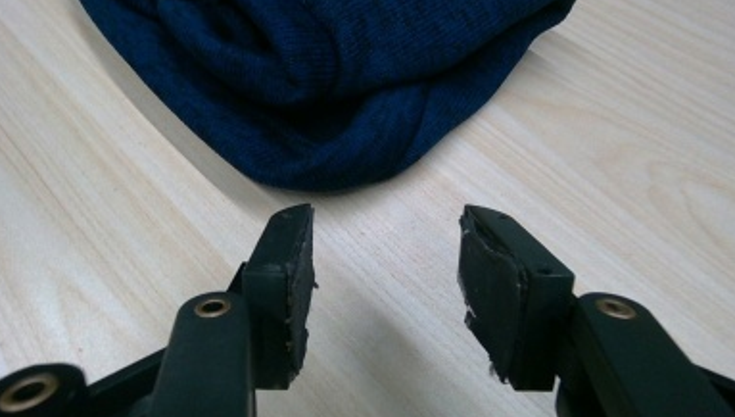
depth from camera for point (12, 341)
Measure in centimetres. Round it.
~12 cm

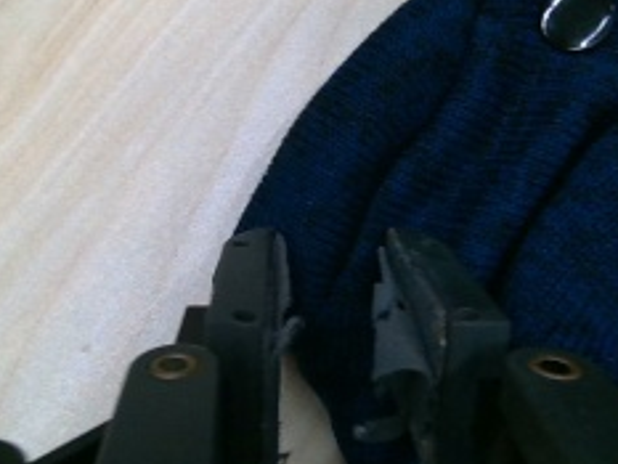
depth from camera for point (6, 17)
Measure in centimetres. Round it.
~15 cm

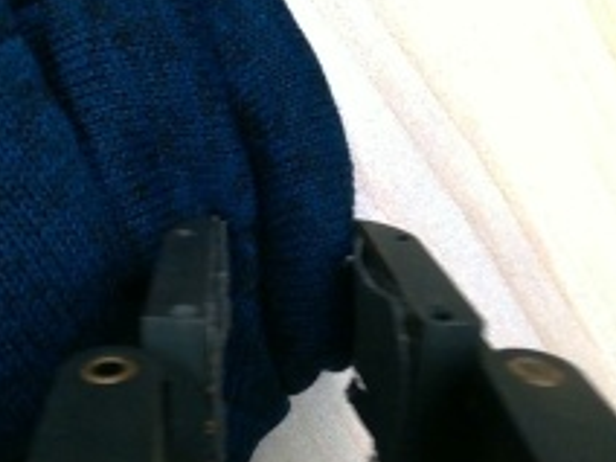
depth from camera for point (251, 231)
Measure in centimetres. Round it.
~10 cm

